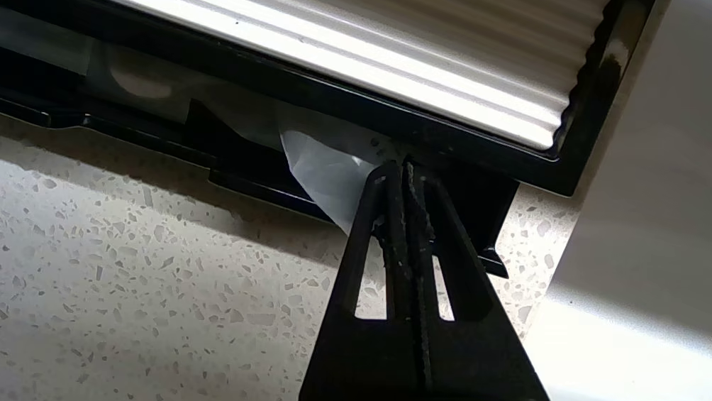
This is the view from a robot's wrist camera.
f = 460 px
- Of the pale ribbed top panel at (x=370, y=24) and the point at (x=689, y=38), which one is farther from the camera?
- The point at (x=689, y=38), by depth.
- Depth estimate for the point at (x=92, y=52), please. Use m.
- Estimated at 0.151 m.
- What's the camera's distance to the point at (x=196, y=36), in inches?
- The depth is 4.2 in.
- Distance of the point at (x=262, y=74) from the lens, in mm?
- The camera is 110 mm from the point at (x=262, y=74).
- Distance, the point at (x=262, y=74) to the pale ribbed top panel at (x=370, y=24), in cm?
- roughly 2.8 cm
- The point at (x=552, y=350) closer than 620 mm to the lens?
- Yes.
